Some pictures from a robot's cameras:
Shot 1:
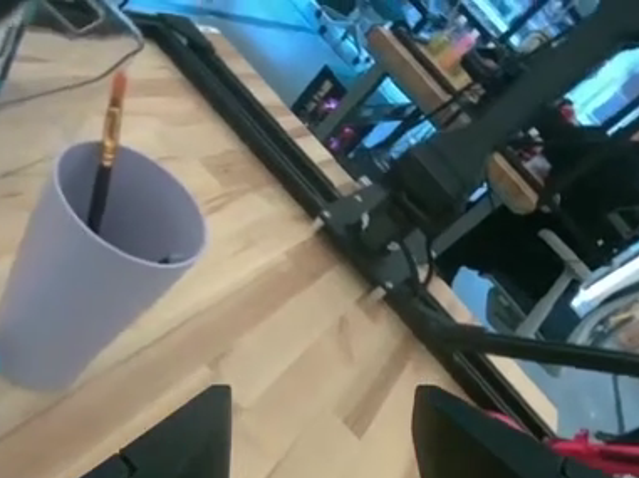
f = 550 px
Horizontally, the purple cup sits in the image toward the left.
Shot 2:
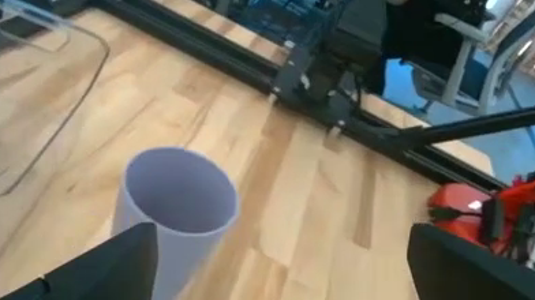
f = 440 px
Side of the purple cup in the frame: left.
